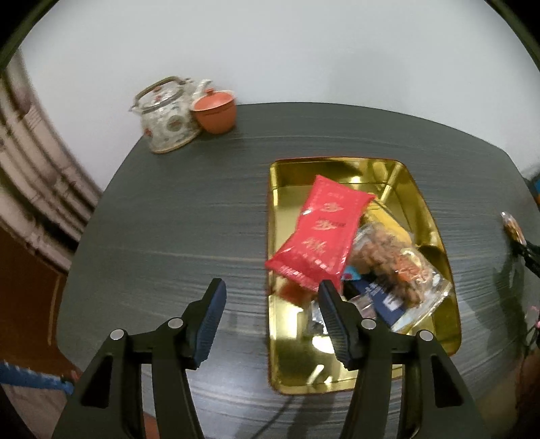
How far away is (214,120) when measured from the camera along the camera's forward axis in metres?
0.329

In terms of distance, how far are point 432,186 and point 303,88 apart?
1.105ft

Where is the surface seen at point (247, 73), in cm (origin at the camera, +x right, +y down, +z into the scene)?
(-5.2, -34.1, 36.5)

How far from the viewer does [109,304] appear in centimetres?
20.4

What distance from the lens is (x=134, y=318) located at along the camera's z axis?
19.5 centimetres

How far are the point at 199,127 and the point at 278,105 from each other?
0.184 meters

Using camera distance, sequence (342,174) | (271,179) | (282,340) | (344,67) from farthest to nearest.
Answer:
1. (344,67)
2. (342,174)
3. (271,179)
4. (282,340)

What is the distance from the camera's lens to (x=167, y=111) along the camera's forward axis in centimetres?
30.3

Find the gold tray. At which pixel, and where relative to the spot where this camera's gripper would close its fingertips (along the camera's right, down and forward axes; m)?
[435,236], offset (0.173, -0.025, 0.039)

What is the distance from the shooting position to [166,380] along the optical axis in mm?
45

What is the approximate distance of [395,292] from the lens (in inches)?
5.84

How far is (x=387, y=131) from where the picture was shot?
342 mm

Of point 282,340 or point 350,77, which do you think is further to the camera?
point 350,77

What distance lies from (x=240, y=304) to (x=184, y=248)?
0.100m

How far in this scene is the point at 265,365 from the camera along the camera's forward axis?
0.166 metres

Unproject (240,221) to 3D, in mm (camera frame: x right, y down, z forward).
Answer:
(-38, -8, 255)

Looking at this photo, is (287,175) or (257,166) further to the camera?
(257,166)

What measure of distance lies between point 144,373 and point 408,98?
700 millimetres
